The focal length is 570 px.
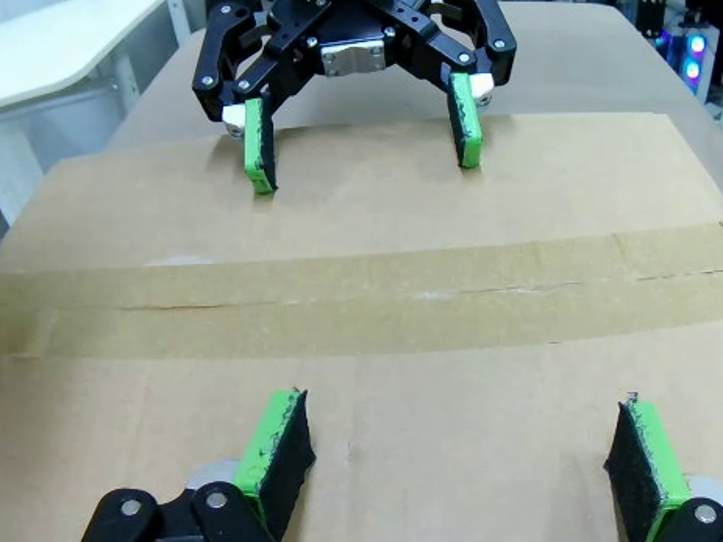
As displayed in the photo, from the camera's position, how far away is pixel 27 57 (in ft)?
2.93

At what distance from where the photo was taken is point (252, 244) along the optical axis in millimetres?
224

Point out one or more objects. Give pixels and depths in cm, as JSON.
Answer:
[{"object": "tape", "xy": [370, 299], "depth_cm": 19.5}, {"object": "box", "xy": [386, 358], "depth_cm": 17.6}]

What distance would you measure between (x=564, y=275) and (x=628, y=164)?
0.265ft

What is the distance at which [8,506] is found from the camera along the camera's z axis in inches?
5.80

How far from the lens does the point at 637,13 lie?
139.5 cm

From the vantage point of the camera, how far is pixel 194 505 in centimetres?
9.9

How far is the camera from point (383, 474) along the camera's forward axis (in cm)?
14.7

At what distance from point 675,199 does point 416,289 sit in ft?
0.39

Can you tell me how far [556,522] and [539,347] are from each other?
0.191 feet

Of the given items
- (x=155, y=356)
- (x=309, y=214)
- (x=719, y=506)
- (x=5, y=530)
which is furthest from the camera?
(x=309, y=214)

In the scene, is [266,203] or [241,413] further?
[266,203]

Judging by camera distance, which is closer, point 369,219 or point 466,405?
point 466,405

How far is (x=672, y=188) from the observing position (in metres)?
0.22

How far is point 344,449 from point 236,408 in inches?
1.47

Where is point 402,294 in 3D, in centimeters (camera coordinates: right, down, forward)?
(1.4, 0.8, 19.4)

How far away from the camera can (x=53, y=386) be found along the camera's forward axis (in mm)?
184

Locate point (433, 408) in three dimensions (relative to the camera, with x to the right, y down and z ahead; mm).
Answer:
(20, 40, 160)
